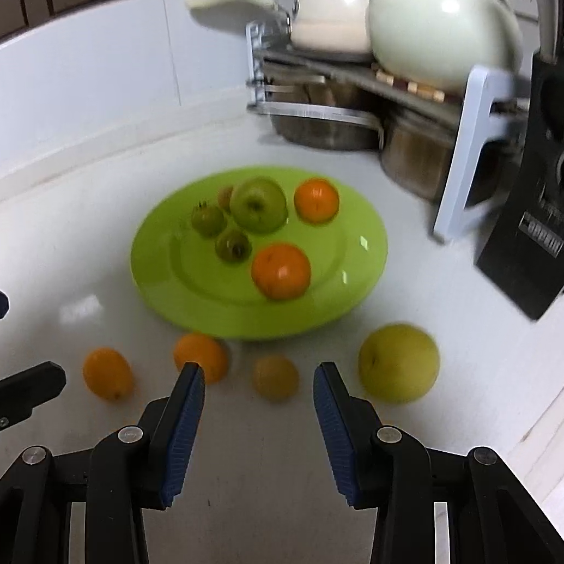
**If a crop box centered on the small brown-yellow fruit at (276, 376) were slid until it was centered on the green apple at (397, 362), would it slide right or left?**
right

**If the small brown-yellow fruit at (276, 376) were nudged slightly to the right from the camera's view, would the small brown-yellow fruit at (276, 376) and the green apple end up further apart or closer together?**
closer together

